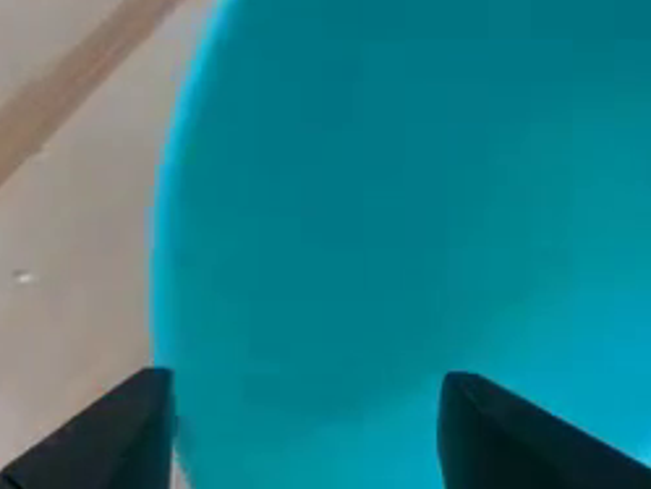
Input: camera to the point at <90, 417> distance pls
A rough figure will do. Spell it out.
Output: eighty-eight millimetres
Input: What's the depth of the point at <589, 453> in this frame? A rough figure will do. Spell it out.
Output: eighty-two millimetres
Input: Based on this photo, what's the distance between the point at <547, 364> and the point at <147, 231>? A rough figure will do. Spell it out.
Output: eighty-five millimetres
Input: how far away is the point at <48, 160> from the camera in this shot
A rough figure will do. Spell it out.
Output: one hundred seventy millimetres
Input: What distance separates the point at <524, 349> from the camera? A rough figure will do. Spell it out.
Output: one hundred sixty-eight millimetres
